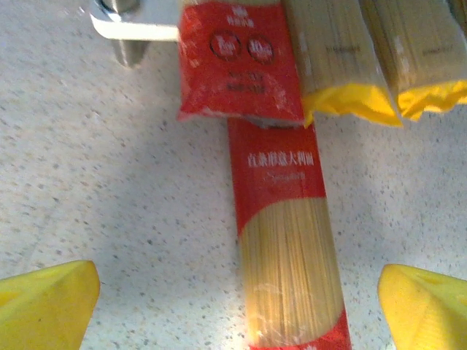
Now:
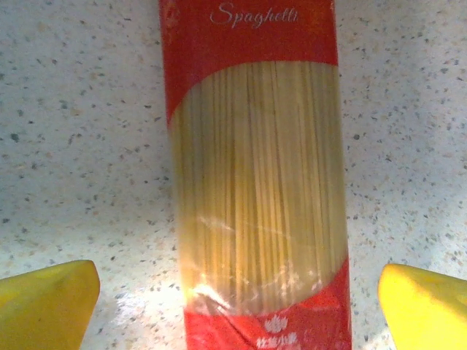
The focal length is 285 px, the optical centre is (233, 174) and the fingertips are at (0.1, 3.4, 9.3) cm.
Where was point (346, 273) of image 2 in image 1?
[345, 317]
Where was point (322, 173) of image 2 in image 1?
[325, 257]
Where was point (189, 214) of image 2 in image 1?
[254, 284]
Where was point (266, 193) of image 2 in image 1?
[297, 270]
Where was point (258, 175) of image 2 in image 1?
[292, 260]
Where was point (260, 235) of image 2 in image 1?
[296, 296]
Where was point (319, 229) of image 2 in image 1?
[327, 290]
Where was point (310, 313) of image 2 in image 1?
[328, 343]
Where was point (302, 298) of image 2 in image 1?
[323, 334]
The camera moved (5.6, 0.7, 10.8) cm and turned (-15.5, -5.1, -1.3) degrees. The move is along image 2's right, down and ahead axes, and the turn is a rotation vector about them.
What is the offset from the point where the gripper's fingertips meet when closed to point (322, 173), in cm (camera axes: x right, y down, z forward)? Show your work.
Match in image 1: (325, 257)
Lens distortion: small
Corrected for the turn = (325, 257) rotated by (15.5, 5.1, 1.3) degrees = (348, 181)
Shift in x = 348 - 322 = 26 px
Pixels from centre = 348 - 233 = 115 px
Depth = (focal length · move right - pixels from centre · move ahead) / shift = (285 · 5.6 - 115 · 10.8) / 26 = (1596 - 1242) / 26 = 354 / 26 = 13.6 cm
Right of the camera = (x - centre x) · depth / focal length = (322 - 233) · 13.6 / 285 = 4.2 cm
Down from the camera = (y - centre y) · depth / focal length = (173 - 174) · 13.6 / 285 = 0.0 cm
Offset = (right, down, depth) - fingertips = (4.2, 0.0, 13.6) - (0.1, 3.4, 9.3) = (4.1, -3.4, 4.3) cm
Between the fingers? no
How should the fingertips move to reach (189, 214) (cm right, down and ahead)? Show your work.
Match in image 1: (254, 284)
Lens distortion: small
Corrected for the turn = (254, 284) rotated by (15.5, 5.1, 1.3) degrees = (276, 203)
Shift in x = 276 - 189 = 87 px
Pixels from centre = 276 - 233 = 43 px
Depth = (focal length · move right - pixels from centre · move ahead) / shift = (285 · 5.6 - 43 · 10.8) / 87 = (1596 - 464.4) / 87 = 1131.6 / 87 = 13.0 cm
Right of the camera = (x - centre x) · depth / focal length = (189 - 233) · 13.0 / 285 = -2.0 cm
Down from the camera = (y - centre y) · depth / focal length = (214 - 174) · 13.0 / 285 = 1.8 cm
Offset = (right, down, depth) - fingertips = (-2.0, 1.8, 13.0) - (0.1, 3.4, 9.3) = (-2.1, -1.6, 3.7) cm
Between the fingers? no
